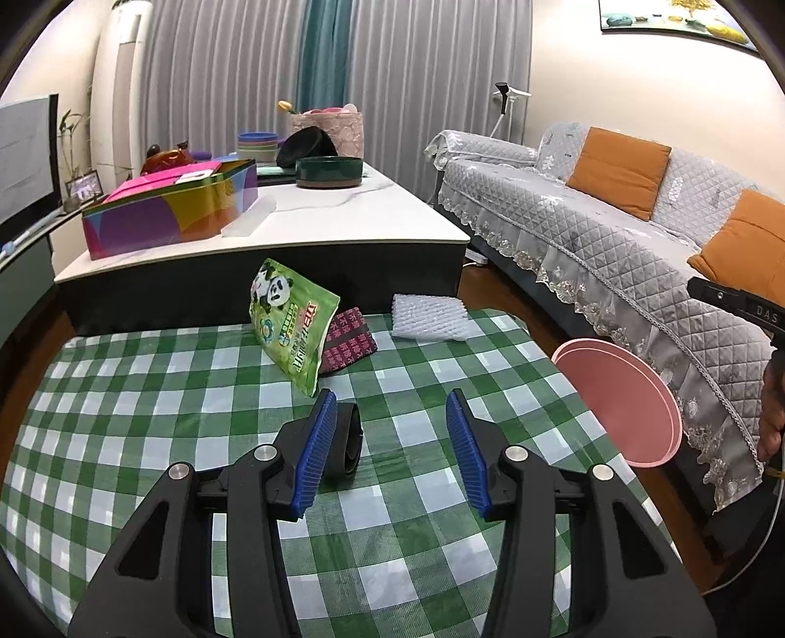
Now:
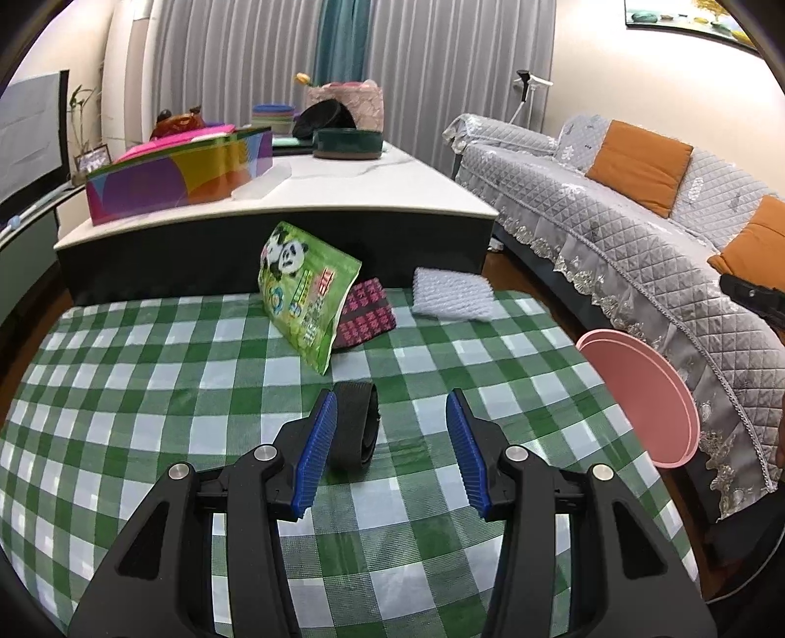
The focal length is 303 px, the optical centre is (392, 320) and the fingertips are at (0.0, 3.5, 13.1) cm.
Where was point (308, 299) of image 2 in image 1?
[295, 330]
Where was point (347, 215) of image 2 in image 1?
[329, 248]
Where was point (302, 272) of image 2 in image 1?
[289, 305]
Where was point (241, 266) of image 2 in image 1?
[233, 299]
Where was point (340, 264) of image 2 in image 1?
[322, 298]
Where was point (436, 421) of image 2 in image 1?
[414, 434]
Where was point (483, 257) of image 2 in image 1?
[457, 280]
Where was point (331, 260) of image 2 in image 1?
[313, 295]
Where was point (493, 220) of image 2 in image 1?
[471, 240]
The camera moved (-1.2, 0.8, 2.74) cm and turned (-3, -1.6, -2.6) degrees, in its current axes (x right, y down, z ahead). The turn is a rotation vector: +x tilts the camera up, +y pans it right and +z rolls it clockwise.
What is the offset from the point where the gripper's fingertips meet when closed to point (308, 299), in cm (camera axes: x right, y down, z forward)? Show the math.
In image 1: (295, 330)
Lens distortion: small
With the camera's turn undone = (295, 330) rotated by (3, 1.6, 2.6) degrees = (304, 310)
Shift in y = 310 - 299 = 11 px
Pixels from centre = 310 - 320 = -10 px
Depth = (focal length × move down - pixels from centre × move ahead) / shift = (303 × 0.8 - (-10) × 2.74) / 11 = (242.4 - (-27.4)) / 11 = 269.8 / 11 = 24.5 cm
Right of the camera ≈ -7.0 cm
Down from the camera ≈ -1.7 cm
Offset = (right, down, depth) - fingertips = (-7.0, -1.7, 24.5) - (0.0, 3.5, 13.1) = (-7.0, -5.2, 11.4) cm
If I closed now, would that point be between the fingertips? no
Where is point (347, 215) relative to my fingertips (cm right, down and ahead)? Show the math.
In image 1: (329, 248)
Lens distortion: too large to triangulate
Estimated depth ≈ 28.1 cm
Right of the camera ≈ -4.4 cm
Down from the camera ≈ -10.2 cm
Offset = (right, down, depth) - fingertips = (-4.4, -10.2, 28.1) - (0.0, 3.5, 13.1) = (-4.4, -13.7, 15.0) cm
If I closed now, would that point be between the fingertips? no
